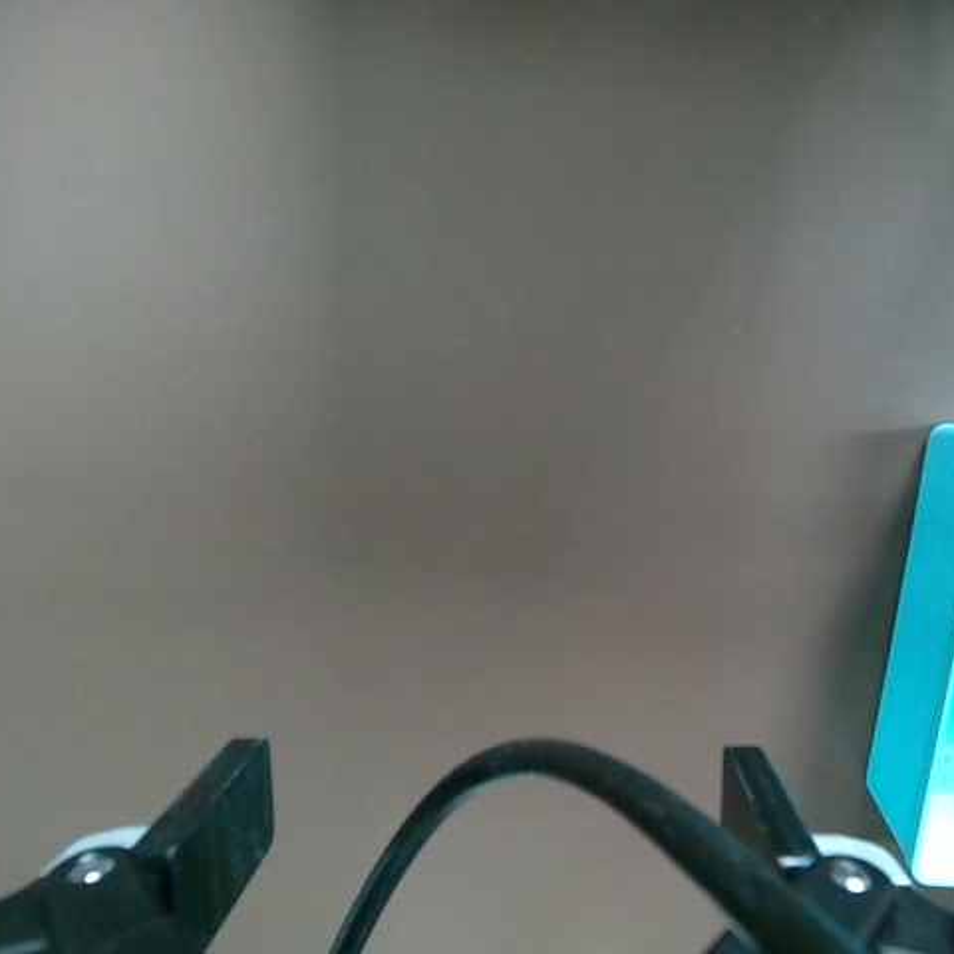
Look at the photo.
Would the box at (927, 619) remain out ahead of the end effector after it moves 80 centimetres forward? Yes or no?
No.

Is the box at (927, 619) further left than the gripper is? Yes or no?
No.

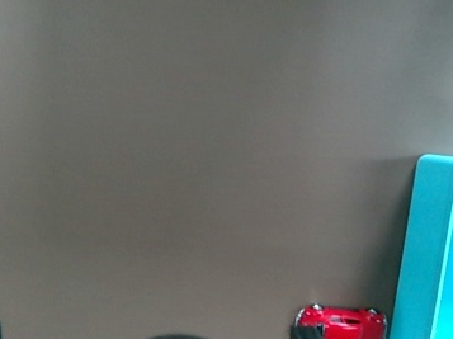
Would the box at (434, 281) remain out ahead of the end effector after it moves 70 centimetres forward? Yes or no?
No.

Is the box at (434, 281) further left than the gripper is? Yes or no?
No.

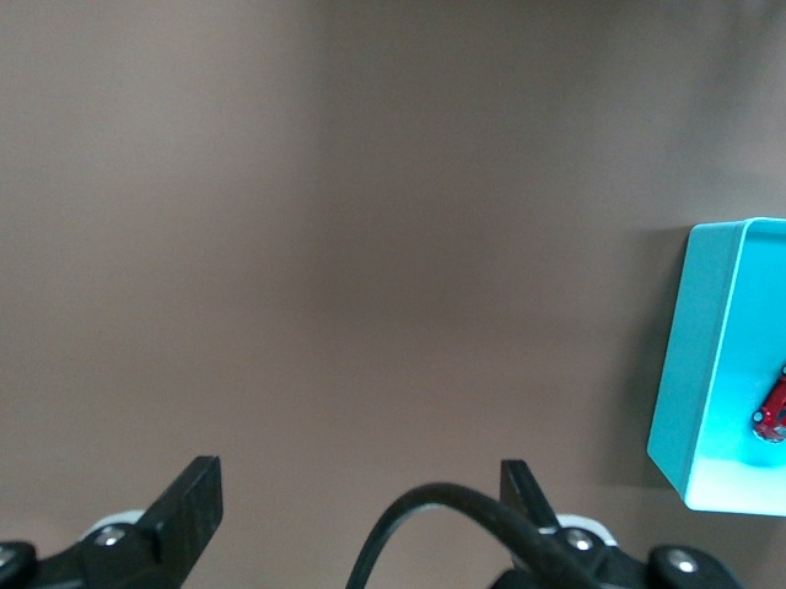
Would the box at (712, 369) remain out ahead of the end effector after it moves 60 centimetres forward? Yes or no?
No.

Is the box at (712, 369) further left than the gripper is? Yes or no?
No.

